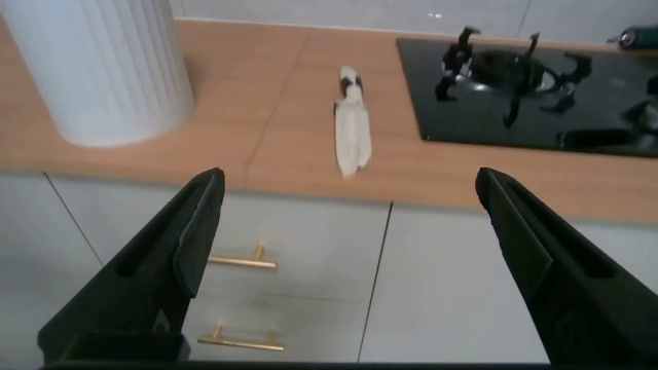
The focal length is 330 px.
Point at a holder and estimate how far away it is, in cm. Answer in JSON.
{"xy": [101, 65], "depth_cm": 32.2}
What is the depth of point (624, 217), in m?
0.334
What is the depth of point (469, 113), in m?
0.475
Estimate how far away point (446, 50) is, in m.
0.692
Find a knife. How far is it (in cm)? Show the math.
Pixel: (352, 126)
Edges: (335, 121), (368, 120)
Apparent span = √((368 − 335)² + (121 − 120)²) = 33 px
True span ≈ 4.3 cm
Distance = focal length × true span / apparent span = 330 × 4.3 / 33 = 43.0 cm
